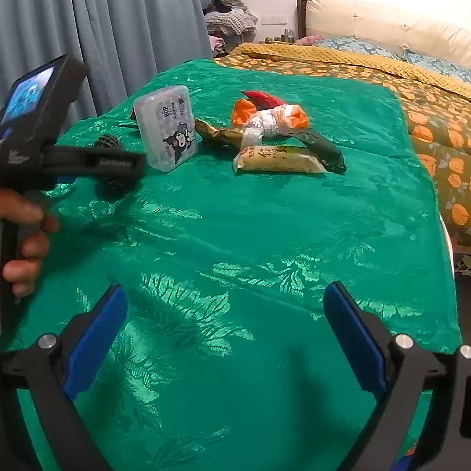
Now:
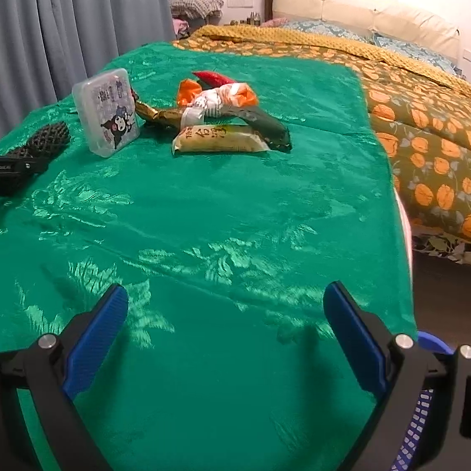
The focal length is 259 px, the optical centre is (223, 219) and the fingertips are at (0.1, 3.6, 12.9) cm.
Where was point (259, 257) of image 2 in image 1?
[327, 272]
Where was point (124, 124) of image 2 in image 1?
[184, 140]
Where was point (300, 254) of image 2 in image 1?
[362, 269]
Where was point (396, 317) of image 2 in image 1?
[444, 325]
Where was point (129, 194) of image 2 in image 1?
[197, 209]
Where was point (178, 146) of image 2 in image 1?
[241, 165]
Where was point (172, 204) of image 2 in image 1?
[241, 221]
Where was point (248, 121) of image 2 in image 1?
[306, 143]
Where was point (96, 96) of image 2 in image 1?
[160, 111]
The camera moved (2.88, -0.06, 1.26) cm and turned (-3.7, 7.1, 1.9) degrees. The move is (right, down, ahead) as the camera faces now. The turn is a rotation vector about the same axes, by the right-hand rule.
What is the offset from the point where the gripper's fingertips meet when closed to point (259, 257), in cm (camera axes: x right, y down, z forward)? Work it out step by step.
Match in image 1: (327, 272)
Lens distortion: too large to triangulate
Depth: about 16.2 cm
Right of the camera = (x - centre x) * depth / focal length = (259 - 223) * 16.2 / 259 = 2.3 cm
Down from the camera = (y - centre y) * depth / focal length = (257 - 219) * 16.2 / 259 = 2.4 cm
From the fingertips = (right, down, depth) - fingertips = (2.3, 2.4, 16.2) - (0.1, 3.6, 12.9) = (2.2, -1.2, 3.3) cm
Is that point where the fingertips would close? no
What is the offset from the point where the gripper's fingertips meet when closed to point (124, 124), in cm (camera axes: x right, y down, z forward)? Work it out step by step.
Match in image 1: (184, 140)
Lens distortion: too large to triangulate
Depth: about 26.6 cm
Right of the camera: about -11.3 cm
Down from the camera: about -10.8 cm
From the fingertips = (right, down, depth) - fingertips = (-11.3, -10.8, 26.6) - (0.1, 3.6, 12.9) = (-11.4, -14.4, 13.7) cm
Is that point where the fingertips would close? no
